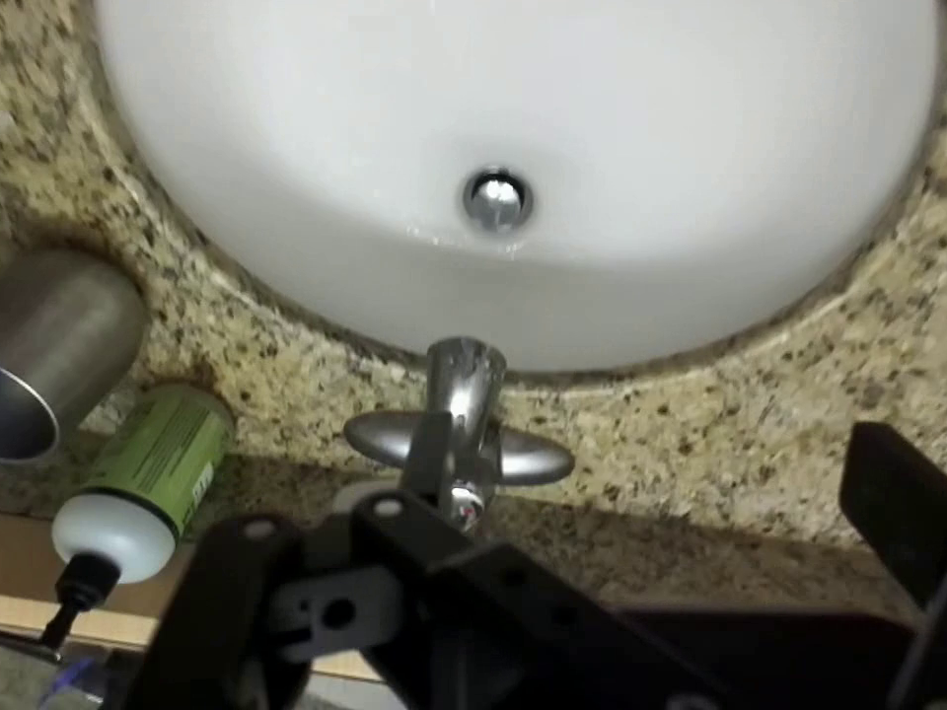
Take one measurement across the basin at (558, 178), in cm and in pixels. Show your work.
Physical size ≈ 40.0 cm
Opposite edges: (163, 185), (901, 185)
Size in pixels = 901 - 163 = 738 px
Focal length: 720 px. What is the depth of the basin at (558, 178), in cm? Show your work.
Distance from the camera = focal length × physical size / size in pixels = 720 × 40.0 / 738 = 39.0 cm
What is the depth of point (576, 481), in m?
0.522
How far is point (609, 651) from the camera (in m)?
0.077
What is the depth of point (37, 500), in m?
0.484
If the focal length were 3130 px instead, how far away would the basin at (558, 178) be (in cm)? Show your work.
Distance from the camera = focal length × physical size / size in pixels = 3130 × 40.0 / 738 = 169.6 cm
